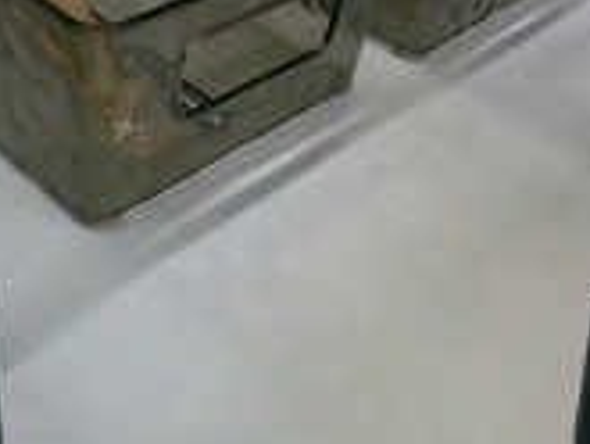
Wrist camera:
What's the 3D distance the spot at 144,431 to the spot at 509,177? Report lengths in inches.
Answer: Best guess: 7.4 inches.
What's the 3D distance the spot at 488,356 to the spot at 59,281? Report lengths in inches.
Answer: Best guess: 5.5 inches.
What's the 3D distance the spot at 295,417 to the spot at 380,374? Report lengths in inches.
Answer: Best guess: 1.3 inches.
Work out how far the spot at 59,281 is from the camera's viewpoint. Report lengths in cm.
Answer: Roughly 24.3 centimetres.
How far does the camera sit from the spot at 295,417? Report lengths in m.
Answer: 0.222 metres, roughly.
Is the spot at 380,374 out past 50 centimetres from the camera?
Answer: No.
